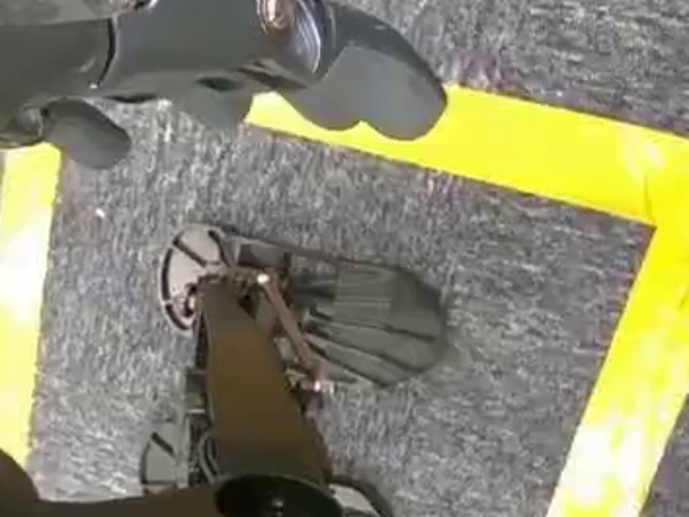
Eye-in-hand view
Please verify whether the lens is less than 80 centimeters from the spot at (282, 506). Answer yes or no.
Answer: yes
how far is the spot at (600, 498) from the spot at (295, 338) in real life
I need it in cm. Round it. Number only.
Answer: 27
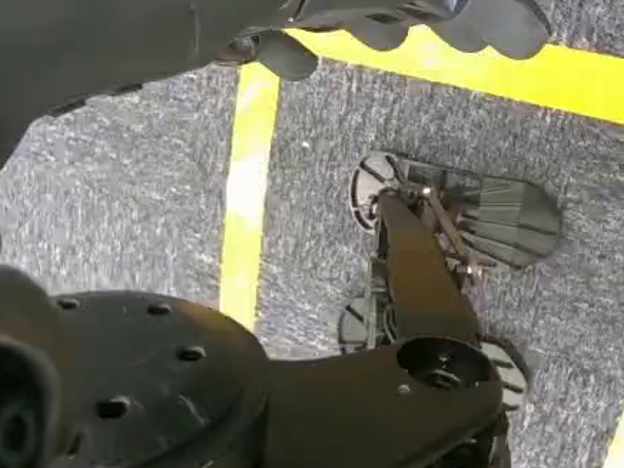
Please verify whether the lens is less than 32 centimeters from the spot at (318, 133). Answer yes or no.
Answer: no
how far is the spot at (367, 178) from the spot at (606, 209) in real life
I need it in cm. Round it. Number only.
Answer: 27
